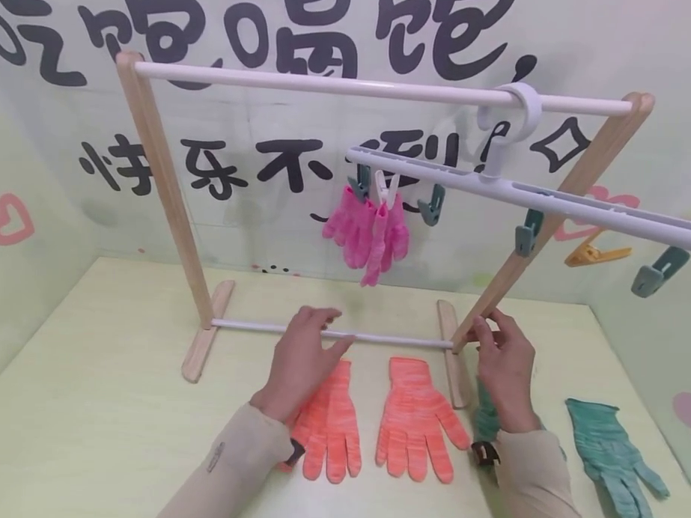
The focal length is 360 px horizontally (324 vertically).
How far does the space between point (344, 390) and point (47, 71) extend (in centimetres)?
61.5

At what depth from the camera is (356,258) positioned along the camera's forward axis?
0.577 m

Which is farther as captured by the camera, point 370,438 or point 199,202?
point 199,202

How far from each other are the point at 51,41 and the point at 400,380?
67.6cm

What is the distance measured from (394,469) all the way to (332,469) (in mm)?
85

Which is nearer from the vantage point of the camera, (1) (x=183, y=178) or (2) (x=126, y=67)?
(2) (x=126, y=67)

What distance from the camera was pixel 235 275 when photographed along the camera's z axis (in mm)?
717

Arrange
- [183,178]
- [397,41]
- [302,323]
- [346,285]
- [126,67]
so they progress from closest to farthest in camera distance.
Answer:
[126,67], [397,41], [302,323], [183,178], [346,285]

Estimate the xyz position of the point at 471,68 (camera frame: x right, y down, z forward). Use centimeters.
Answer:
(14.4, -24.1, 42.1)

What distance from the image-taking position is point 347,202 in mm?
534

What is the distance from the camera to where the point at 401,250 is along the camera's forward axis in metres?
0.558

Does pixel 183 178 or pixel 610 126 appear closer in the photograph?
pixel 610 126

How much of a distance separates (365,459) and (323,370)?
0.550ft

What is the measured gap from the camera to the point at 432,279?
28.88 inches

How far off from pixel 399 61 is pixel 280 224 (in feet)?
1.055

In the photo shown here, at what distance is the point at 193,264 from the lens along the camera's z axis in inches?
19.27

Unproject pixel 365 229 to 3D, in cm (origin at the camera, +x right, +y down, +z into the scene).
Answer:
(2.8, -4.7, 52.6)

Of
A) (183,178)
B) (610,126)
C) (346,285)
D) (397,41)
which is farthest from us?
(346,285)

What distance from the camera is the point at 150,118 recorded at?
1.081 ft

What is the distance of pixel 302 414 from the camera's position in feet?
1.704

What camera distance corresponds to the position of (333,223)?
596 mm

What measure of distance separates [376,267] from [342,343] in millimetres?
135

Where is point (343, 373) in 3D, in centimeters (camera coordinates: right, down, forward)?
(-0.3, 20.3, 57.6)
